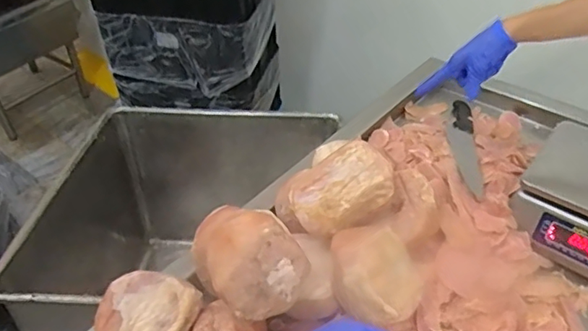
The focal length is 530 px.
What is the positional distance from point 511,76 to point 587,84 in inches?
7.33

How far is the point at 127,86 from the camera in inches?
72.94

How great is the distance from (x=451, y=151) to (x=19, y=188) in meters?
1.864

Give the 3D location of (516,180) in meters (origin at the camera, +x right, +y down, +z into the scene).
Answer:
(0.354, 0.024, 0.847)

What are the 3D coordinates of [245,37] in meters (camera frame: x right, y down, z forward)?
(-0.147, -0.387, 1.628)

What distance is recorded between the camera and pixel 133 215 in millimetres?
1647

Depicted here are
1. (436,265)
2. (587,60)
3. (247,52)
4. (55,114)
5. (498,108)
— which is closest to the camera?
(436,265)

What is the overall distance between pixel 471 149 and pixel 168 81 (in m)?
1.124

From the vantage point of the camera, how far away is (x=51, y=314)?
105.5 centimetres

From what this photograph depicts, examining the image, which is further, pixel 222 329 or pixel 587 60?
pixel 587 60

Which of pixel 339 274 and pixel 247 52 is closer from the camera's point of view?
pixel 339 274

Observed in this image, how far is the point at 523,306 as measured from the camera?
730mm

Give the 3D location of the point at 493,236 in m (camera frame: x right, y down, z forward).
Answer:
(0.301, 0.107, 0.796)

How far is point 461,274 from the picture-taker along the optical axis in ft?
2.549

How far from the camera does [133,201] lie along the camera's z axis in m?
1.610

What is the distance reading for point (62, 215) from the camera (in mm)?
1569

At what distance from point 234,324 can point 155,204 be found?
1.027 metres

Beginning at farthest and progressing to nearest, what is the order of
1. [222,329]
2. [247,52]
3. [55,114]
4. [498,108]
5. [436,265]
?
1. [55,114]
2. [247,52]
3. [498,108]
4. [436,265]
5. [222,329]

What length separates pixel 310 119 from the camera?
4.668 ft

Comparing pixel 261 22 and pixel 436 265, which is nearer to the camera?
pixel 436 265

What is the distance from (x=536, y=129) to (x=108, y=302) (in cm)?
84.8

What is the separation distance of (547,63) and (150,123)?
3.518 feet

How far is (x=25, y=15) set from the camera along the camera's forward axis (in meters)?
2.264
